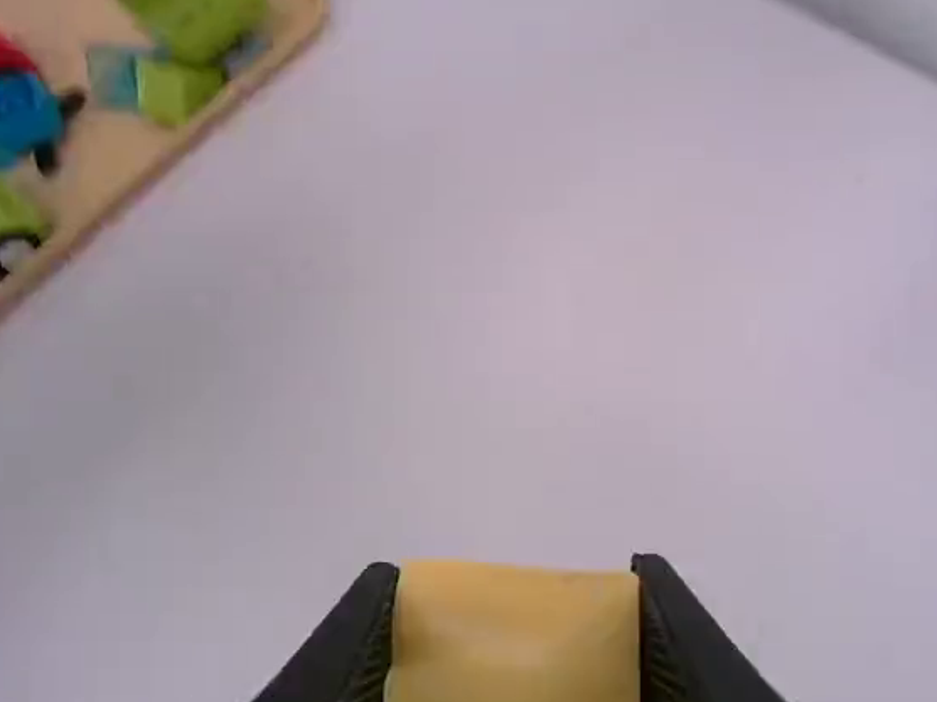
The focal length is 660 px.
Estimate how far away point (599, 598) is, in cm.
9.0
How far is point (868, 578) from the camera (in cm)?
27.2
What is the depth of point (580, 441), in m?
0.303
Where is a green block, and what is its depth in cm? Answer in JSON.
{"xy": [172, 90], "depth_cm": 36.4}
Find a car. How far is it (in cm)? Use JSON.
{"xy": [12, 228], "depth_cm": 33.9}
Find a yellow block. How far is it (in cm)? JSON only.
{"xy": [513, 659], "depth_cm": 8.3}
